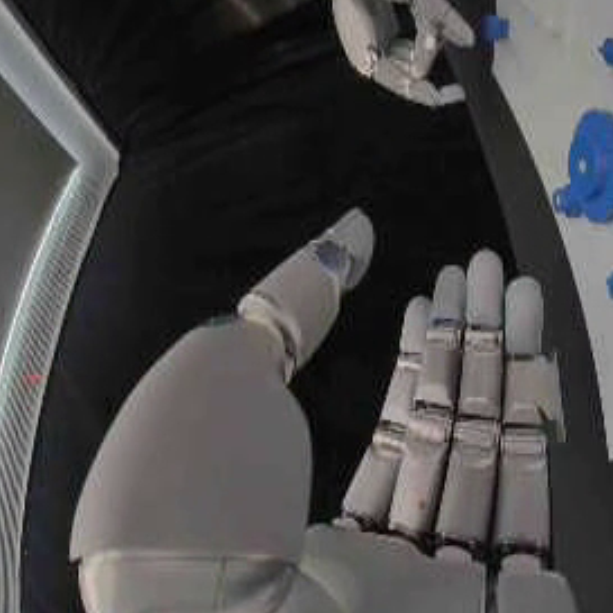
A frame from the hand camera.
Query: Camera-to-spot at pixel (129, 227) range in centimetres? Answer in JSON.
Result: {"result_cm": 122.7}
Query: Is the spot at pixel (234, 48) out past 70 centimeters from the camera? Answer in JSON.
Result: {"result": true}
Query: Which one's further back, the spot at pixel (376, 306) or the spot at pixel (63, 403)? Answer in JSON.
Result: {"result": "spot at pixel (63, 403)"}
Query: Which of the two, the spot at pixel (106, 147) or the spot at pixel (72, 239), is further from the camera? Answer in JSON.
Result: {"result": "spot at pixel (106, 147)"}
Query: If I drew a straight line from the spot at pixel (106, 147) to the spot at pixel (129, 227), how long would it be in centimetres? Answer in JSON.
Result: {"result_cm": 58.7}
